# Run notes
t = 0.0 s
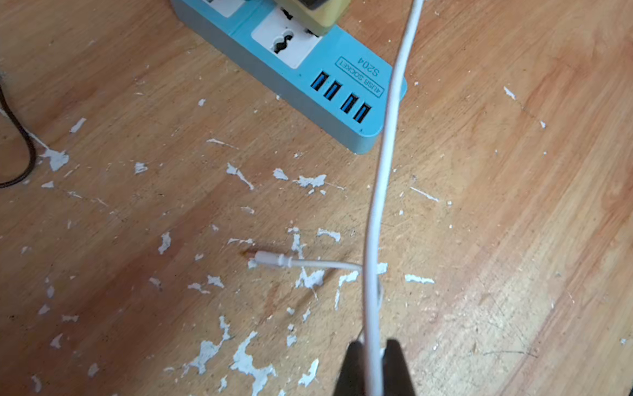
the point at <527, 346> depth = 23 centimeters
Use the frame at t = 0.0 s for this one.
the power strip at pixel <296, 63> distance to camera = 22 centimeters
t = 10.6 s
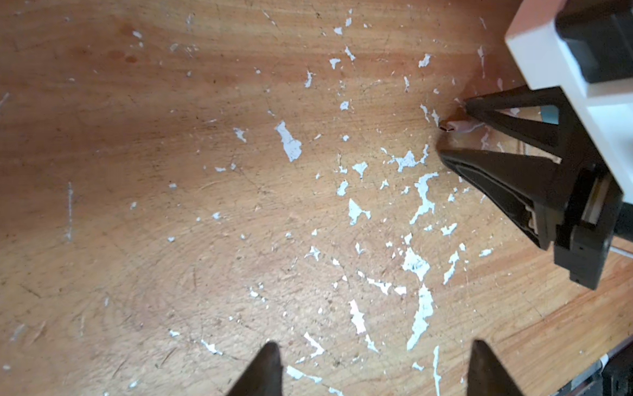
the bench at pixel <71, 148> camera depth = 16 centimeters
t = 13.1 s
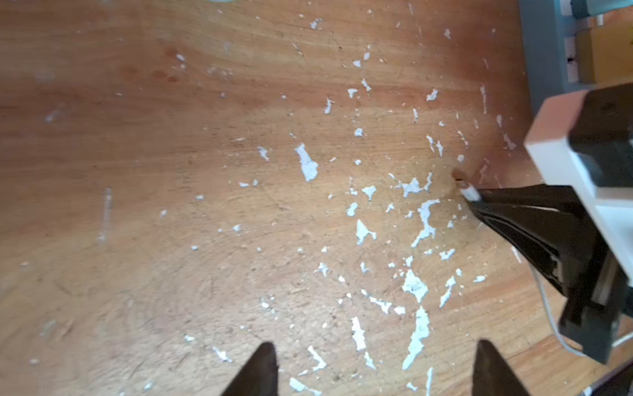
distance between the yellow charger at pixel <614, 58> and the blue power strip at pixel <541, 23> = 6 centimeters
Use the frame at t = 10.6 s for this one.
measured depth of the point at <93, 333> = 17 centimeters
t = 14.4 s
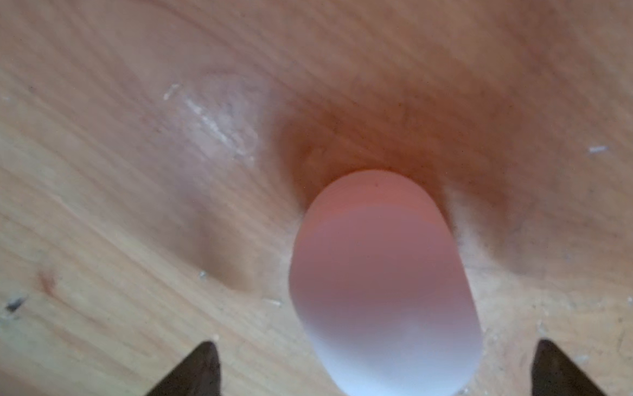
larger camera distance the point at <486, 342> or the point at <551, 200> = the point at <486, 342>
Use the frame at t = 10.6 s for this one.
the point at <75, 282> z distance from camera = 17 centimeters
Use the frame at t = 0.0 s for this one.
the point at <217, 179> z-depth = 24 centimeters
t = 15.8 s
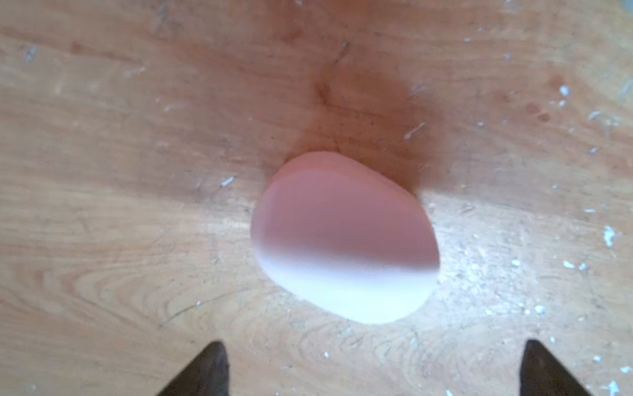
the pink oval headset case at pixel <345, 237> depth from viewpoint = 11 centimeters
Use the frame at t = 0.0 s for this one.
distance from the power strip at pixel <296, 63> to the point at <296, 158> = 6 centimeters
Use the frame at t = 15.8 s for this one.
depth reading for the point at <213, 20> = 11 centimeters
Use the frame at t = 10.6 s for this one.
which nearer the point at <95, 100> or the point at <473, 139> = the point at <95, 100>
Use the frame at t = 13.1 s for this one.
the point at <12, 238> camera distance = 16 centimeters
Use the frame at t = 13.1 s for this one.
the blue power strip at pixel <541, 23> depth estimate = 25 centimeters
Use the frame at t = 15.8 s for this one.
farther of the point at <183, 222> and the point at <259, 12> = the point at <183, 222>
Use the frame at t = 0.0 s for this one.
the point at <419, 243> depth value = 23 centimeters
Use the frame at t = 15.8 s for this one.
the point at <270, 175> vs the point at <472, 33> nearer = the point at <472, 33>
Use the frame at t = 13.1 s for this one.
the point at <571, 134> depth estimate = 13 centimeters
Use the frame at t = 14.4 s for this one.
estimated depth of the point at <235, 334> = 13 centimeters
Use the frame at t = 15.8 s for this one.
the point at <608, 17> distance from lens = 10 centimeters
